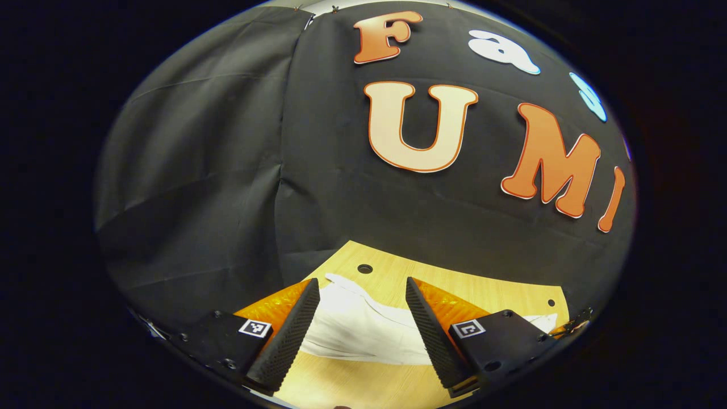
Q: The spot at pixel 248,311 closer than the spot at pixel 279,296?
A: yep
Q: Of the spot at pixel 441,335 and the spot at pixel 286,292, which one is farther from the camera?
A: spot at pixel 286,292
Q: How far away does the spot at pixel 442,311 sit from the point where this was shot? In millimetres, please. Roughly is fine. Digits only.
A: 90
